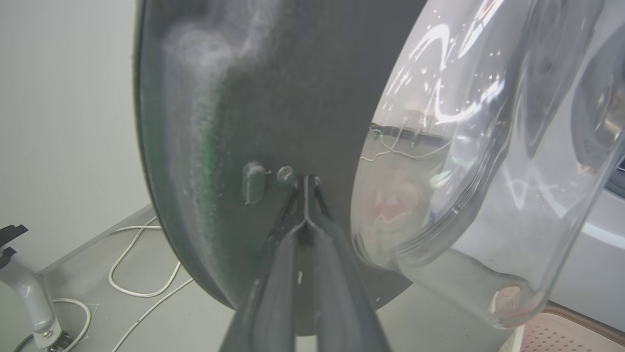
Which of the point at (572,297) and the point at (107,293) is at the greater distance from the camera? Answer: the point at (107,293)
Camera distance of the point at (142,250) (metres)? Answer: 0.749 m
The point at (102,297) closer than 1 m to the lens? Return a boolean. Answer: true
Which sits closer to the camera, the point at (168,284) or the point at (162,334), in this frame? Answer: the point at (162,334)
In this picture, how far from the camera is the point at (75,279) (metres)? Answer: 0.676 m
